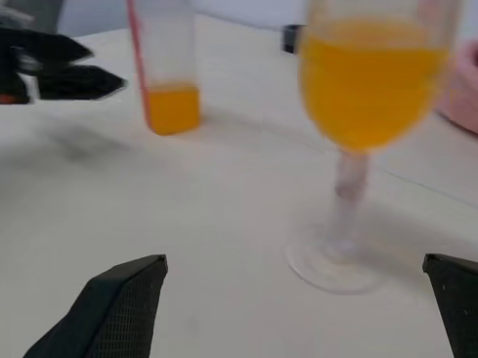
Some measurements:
To pick up the drink located at [171, 103], how wide is it across (inches)? roughly 2.2 in
i need the depth for the drink located at [171, 103]
Give it in inches. roughly 14.9 in
Compute the depth of the bottle located at [160, 19] in camera coordinates. Give it in inches. roughly 12.5 in
